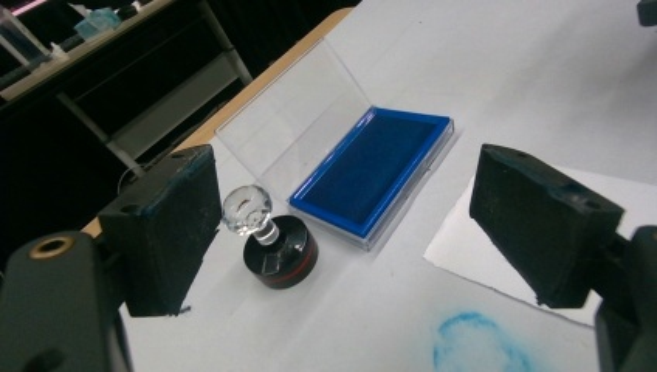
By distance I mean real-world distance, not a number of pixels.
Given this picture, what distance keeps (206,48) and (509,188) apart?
191.2 centimetres

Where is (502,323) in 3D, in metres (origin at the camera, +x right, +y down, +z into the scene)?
(0.094, 0.074, 0.181)

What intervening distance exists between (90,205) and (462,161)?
5.723 ft

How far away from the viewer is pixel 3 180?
129.9cm

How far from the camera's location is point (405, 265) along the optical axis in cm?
22.5

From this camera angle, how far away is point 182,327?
256mm

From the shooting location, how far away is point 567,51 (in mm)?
313

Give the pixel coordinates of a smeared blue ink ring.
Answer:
(476, 344)

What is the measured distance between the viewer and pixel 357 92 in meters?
0.332

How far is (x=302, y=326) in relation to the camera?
0.222 metres

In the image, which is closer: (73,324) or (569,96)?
(73,324)

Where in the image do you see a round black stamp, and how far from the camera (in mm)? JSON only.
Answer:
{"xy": [275, 248], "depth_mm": 242}

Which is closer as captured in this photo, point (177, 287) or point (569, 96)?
point (177, 287)

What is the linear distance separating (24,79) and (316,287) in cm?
130.8

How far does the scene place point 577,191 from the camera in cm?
7.3

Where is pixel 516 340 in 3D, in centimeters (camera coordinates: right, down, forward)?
(9.7, 8.0, 17.3)

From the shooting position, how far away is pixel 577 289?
0.073 metres

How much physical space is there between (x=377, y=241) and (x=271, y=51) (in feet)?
6.740

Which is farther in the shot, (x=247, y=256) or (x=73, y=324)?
(x=247, y=256)
